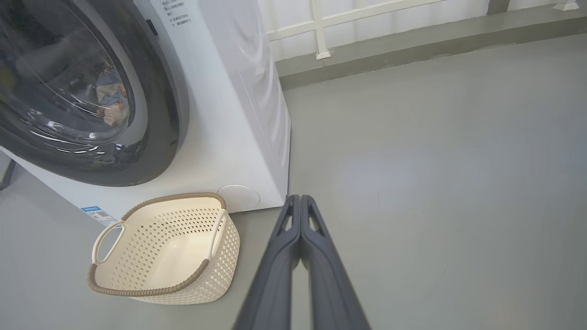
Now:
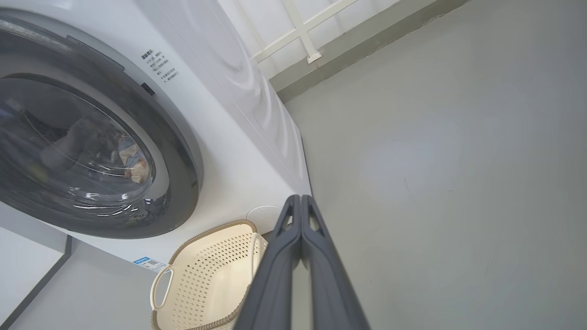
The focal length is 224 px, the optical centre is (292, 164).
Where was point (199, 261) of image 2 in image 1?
[154, 224]
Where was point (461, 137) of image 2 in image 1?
[439, 170]
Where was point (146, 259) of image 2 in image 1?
[97, 209]
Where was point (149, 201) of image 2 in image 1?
[120, 147]
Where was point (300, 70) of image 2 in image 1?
[306, 63]
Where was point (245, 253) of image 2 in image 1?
[205, 227]
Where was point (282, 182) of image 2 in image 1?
[264, 166]
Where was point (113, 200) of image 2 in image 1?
[77, 136]
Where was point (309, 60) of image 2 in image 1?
[317, 56]
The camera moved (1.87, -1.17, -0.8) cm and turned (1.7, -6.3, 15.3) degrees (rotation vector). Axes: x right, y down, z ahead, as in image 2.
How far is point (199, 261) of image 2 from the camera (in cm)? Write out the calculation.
Match in image 1: (154, 224)
Lens distortion: small
Without the rotation = (154, 224) rotated by (-1.7, 6.3, -15.3) degrees = (205, 257)
Shift in x = 205 − 199 = 6 px, too small to triangulate
Estimated depth ≈ 59.4 cm
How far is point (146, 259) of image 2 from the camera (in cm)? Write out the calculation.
Match in image 1: (97, 209)
Lens distortion: small
Without the rotation = (97, 209) rotated by (-1.7, 6.3, -15.3) degrees = (153, 255)
Shift in x = 153 − 146 = 7 px, too small to triangulate
Estimated depth ≈ 64.4 cm
